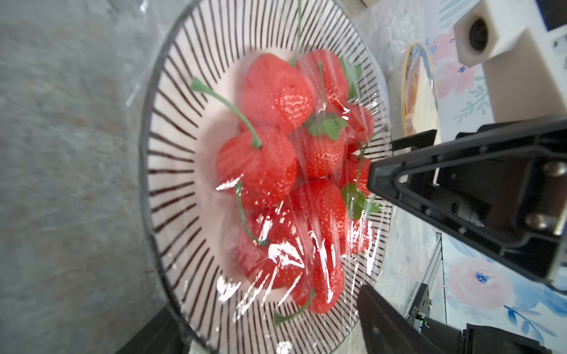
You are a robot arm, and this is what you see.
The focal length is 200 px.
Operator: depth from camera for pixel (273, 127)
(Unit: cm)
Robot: 10.2 centimeters.
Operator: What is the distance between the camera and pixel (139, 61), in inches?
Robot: 3.4 inches.
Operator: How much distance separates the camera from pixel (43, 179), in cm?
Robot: 6.9 centimeters.
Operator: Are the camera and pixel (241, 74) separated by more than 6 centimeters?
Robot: Yep.
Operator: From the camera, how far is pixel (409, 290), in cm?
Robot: 35.7 centimeters.
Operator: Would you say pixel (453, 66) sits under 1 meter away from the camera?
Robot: Yep.
